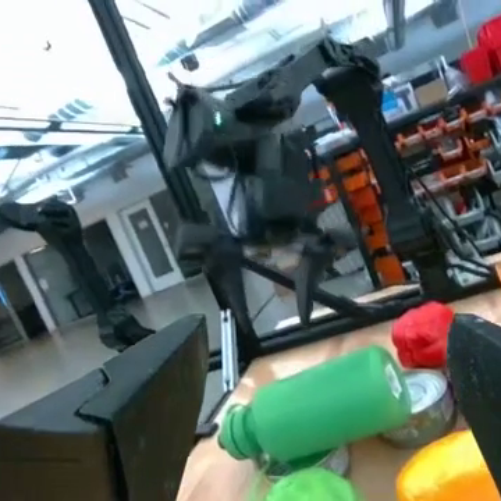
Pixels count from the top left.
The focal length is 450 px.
The green bottle at (340, 402): how wide? Answer in inches. Reply in plain English. -> 2.7 inches wide.
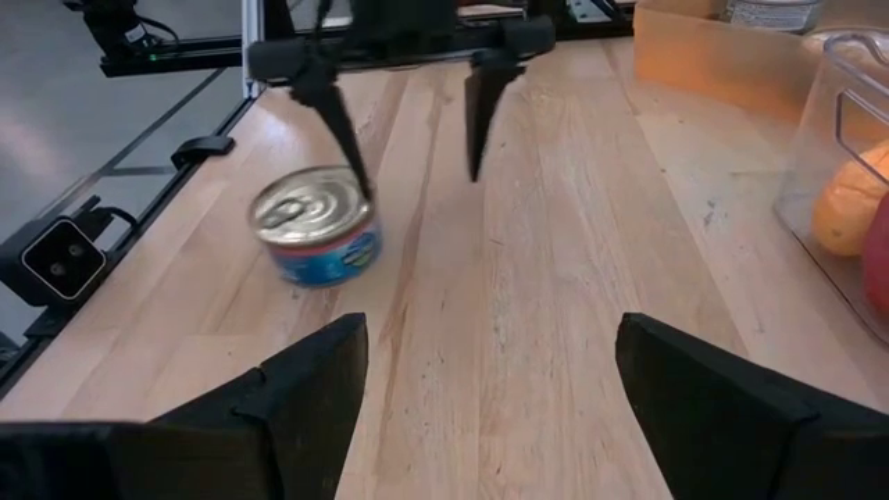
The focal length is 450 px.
The can at (313, 215): how wide? Answer in inches. Reply in plain English. -> 2.7 inches wide.
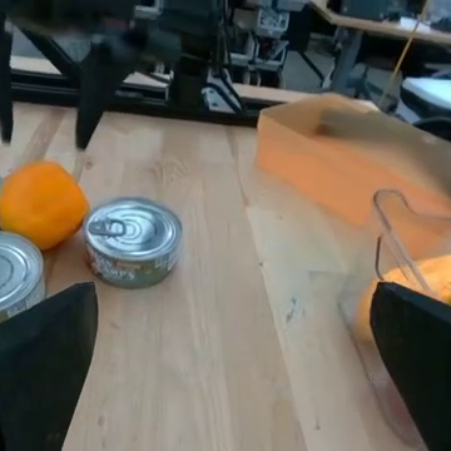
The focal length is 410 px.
The orange at (43, 204): how wide? Answer in inches. Reply in plain English. -> 2.7 inches wide.
